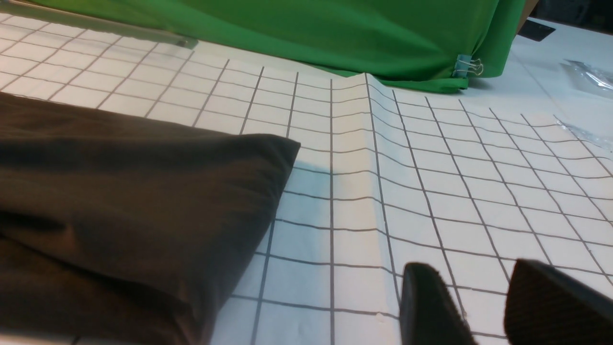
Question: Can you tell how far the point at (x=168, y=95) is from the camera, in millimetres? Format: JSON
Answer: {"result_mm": 490}

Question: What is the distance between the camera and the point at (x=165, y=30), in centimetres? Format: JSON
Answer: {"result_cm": 61.6}

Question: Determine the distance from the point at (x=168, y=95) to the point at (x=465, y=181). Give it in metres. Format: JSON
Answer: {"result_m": 0.336}

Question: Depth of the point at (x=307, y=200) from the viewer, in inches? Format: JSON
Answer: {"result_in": 14.9}

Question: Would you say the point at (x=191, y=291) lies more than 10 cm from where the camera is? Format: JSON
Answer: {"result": true}

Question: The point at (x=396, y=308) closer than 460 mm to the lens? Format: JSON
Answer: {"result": true}

